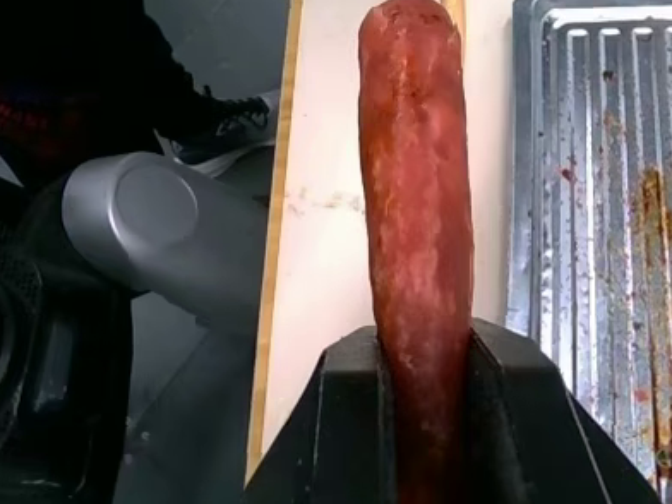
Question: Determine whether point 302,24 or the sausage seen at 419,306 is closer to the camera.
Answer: the sausage seen at 419,306

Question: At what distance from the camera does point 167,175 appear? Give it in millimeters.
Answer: around 436 mm

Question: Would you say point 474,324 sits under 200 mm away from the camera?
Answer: yes

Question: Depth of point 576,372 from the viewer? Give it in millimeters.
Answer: around 219 mm

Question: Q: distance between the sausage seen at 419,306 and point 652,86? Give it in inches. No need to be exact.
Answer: around 8 in

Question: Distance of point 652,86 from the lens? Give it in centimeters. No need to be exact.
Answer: around 25 cm

